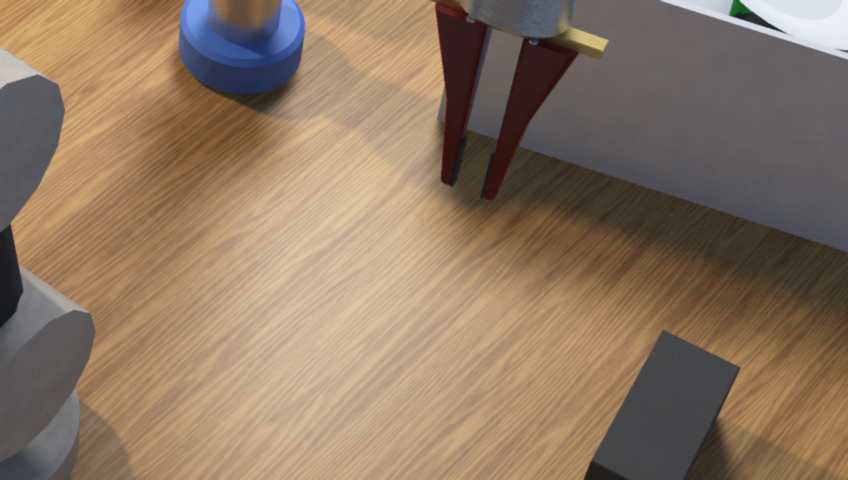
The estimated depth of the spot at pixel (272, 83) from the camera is 1.38 metres.
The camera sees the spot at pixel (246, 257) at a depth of 1.29 metres.
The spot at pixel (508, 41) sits 1.32 metres from the camera.
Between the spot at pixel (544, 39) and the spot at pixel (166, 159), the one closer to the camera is the spot at pixel (544, 39).
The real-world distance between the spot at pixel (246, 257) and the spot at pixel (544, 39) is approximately 0.35 metres.
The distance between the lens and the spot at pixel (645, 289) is 1.33 metres.
